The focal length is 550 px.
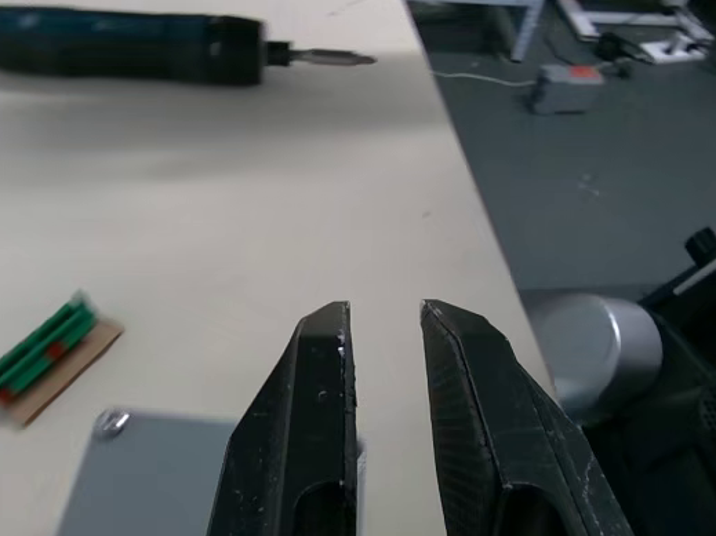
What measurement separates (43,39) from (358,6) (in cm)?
20.7

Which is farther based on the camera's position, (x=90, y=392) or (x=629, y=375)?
(x=629, y=375)

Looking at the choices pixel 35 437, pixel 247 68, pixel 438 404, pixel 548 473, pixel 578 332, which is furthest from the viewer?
pixel 578 332

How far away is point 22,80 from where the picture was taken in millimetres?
311

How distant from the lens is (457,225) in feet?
0.926

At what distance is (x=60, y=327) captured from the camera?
0.205 meters

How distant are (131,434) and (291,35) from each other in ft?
0.955

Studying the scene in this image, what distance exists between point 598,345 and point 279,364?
34.2 centimetres

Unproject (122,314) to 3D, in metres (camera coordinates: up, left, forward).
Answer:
(-0.019, 0.098, 0.221)

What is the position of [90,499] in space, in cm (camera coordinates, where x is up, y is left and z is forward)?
(-6.0, 7.0, 13.7)

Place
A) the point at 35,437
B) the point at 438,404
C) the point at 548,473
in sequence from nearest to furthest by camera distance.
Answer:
the point at 548,473 → the point at 438,404 → the point at 35,437

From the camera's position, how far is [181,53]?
11.86 inches

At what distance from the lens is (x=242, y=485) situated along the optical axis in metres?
0.060

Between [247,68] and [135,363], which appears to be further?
[247,68]

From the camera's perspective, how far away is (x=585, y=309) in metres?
0.385

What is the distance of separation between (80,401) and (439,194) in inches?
7.78

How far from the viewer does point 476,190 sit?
0.301 m

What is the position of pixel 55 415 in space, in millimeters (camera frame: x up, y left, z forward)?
(-55, 112, 194)

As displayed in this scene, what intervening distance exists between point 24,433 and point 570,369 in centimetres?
32.2

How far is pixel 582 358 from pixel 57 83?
376 millimetres

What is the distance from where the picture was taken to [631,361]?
0.364 meters

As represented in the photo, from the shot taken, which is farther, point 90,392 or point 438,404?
point 90,392

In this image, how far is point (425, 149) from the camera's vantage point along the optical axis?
31.4cm
